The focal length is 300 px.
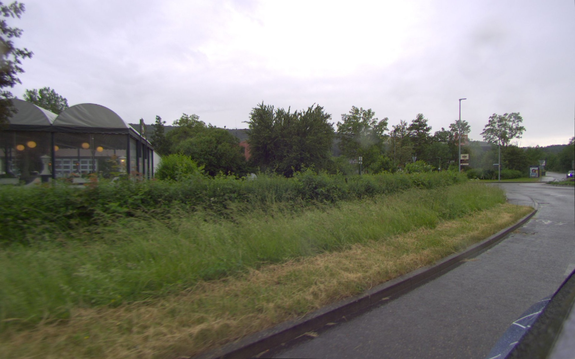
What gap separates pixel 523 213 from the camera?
1066cm

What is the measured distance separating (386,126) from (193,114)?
146 ft

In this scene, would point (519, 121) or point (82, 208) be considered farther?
point (519, 121)

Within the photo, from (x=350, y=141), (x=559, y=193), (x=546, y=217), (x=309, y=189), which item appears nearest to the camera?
(x=309, y=189)

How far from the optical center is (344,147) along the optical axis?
3081 inches

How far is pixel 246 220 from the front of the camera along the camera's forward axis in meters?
6.34

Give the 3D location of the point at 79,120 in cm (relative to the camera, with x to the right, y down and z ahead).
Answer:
(-894, -236, 1300)

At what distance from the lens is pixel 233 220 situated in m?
6.58

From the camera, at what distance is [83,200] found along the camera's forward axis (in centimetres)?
486

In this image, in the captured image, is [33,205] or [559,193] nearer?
[33,205]

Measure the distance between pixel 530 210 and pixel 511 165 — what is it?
67686 millimetres

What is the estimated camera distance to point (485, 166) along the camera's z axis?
197 ft

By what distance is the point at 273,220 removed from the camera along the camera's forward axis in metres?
7.07

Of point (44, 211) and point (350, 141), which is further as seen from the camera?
point (350, 141)

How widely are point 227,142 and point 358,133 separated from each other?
4358cm

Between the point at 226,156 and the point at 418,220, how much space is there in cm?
1771

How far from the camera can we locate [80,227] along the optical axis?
15.4 feet

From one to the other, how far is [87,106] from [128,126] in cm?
186

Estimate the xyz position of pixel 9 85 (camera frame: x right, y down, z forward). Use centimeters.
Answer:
(-877, -279, 949)

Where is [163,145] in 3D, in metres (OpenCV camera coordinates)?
(-31.96, -7.87, 78.92)

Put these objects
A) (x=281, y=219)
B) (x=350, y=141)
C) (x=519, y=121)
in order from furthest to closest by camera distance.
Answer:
(x=519, y=121) → (x=350, y=141) → (x=281, y=219)

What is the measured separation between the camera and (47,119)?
41.4 ft

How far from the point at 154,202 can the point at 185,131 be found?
64246 mm
